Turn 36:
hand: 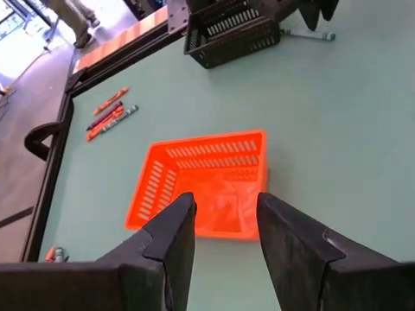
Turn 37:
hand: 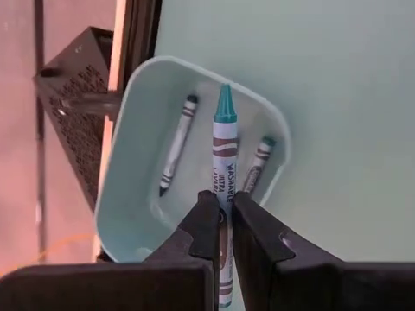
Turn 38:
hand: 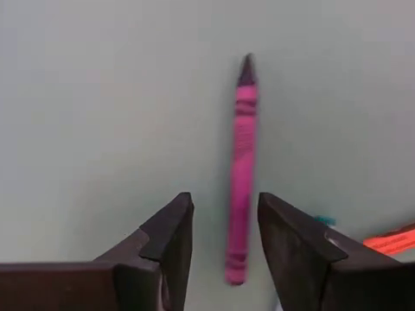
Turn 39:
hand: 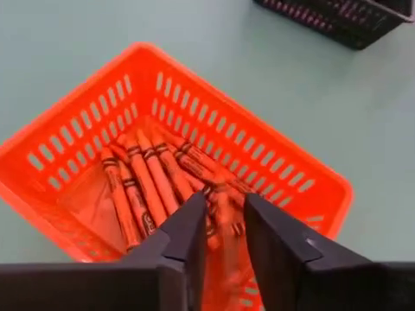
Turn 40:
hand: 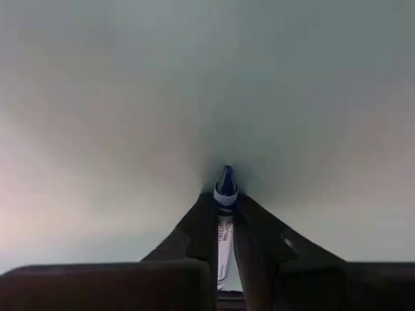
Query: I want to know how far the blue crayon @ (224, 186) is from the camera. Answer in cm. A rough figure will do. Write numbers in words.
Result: Nine centimetres
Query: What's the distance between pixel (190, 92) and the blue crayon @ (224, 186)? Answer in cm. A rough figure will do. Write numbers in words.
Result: Four centimetres
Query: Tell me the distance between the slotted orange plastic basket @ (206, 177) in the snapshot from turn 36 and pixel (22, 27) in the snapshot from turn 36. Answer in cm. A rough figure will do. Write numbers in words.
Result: Four hundred ten centimetres
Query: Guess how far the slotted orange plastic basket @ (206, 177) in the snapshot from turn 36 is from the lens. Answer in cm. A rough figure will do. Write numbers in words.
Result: Thirty-six centimetres
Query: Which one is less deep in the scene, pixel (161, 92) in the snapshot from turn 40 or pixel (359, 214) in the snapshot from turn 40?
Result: Pixel (161, 92) in the snapshot from turn 40
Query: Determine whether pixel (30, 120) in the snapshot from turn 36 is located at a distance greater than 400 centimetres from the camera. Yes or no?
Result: No
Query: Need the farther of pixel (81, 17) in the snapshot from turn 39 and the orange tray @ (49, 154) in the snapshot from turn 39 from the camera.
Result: Pixel (81, 17) in the snapshot from turn 39
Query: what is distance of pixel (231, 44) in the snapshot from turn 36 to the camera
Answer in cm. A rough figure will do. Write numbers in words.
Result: Forty-three centimetres
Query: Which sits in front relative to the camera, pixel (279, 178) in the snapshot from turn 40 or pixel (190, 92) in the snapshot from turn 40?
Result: Pixel (190, 92) in the snapshot from turn 40
